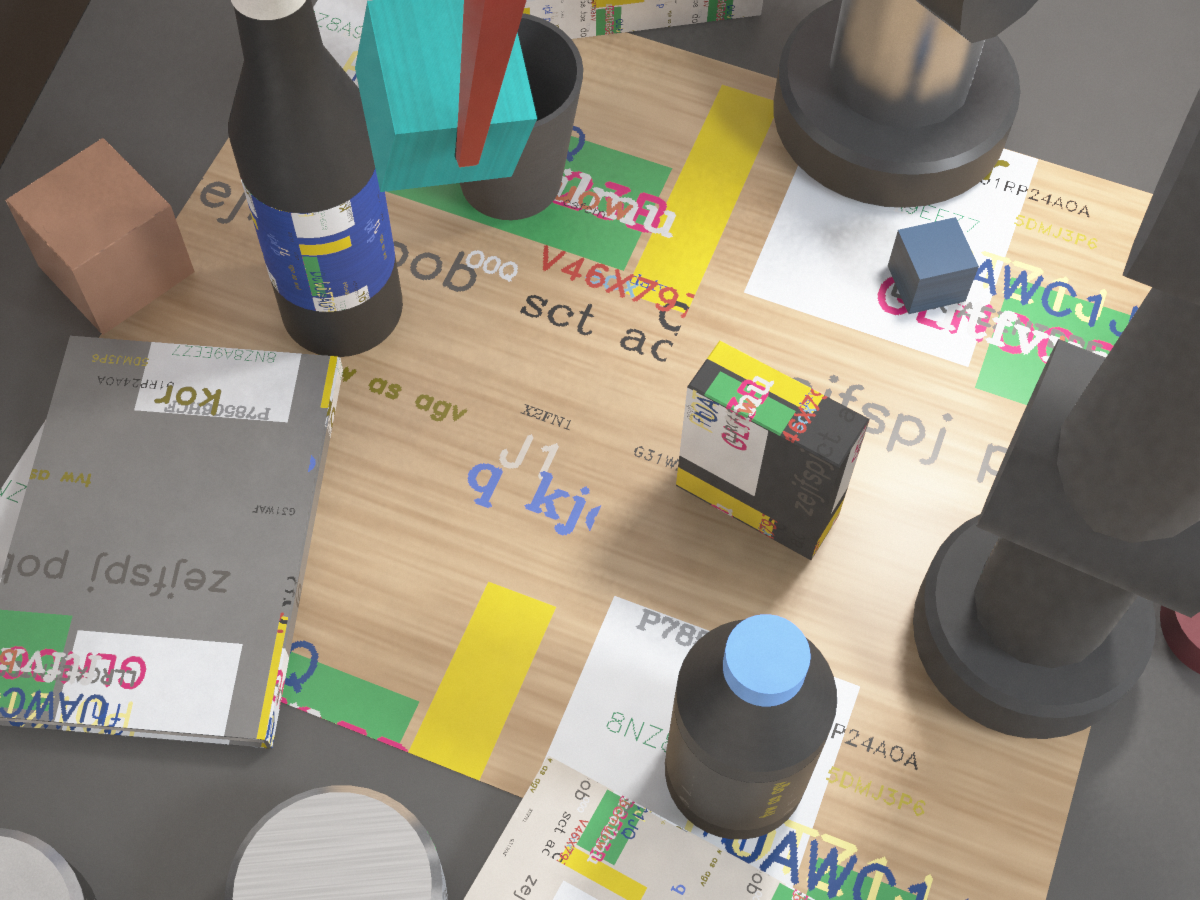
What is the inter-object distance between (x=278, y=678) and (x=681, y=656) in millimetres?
175

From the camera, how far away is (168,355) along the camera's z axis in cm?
77.0

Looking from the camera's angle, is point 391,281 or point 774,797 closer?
point 774,797

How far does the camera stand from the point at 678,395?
0.777m

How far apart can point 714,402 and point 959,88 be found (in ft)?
0.796

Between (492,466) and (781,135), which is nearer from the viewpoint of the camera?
(492,466)

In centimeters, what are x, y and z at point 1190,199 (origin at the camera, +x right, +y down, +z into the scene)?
(10.8, -4.6, 29.5)

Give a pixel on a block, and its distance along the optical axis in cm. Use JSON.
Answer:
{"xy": [427, 97], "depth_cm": 53.2}

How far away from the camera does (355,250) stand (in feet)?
2.355

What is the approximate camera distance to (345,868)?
633 millimetres

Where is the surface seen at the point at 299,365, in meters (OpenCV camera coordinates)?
(-0.143, -0.040, 0.769)

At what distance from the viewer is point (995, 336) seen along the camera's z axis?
796 millimetres

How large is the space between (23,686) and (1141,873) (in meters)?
0.477

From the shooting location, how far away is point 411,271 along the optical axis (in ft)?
2.657

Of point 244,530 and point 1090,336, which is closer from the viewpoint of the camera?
point 244,530

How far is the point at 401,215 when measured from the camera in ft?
2.711

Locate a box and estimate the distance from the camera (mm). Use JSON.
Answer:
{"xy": [767, 449], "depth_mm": 678}

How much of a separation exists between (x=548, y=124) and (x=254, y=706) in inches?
11.64

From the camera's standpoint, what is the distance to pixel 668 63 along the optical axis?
87.7 centimetres
